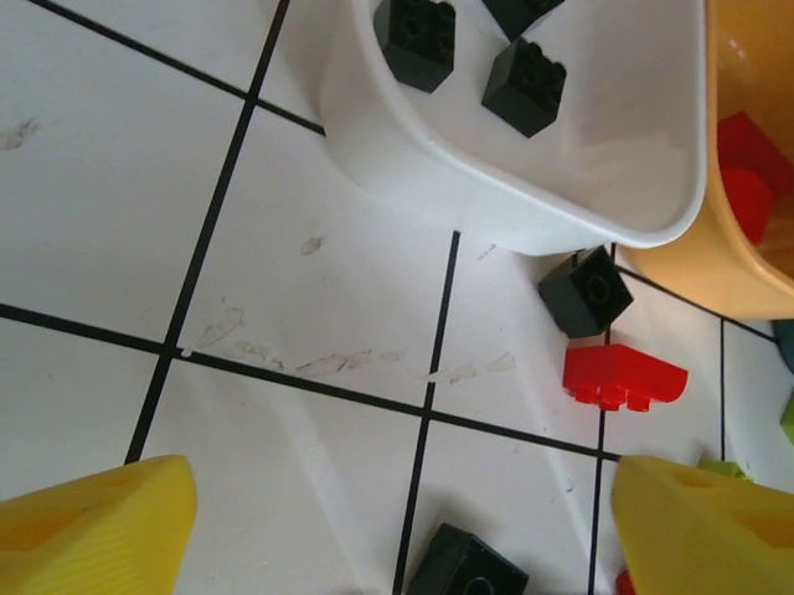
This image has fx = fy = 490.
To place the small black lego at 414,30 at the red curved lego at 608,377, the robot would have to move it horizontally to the right in the image.
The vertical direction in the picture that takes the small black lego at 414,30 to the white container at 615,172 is down.
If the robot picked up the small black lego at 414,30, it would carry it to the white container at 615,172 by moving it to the right in the frame.
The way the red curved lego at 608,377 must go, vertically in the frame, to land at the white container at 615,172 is up.
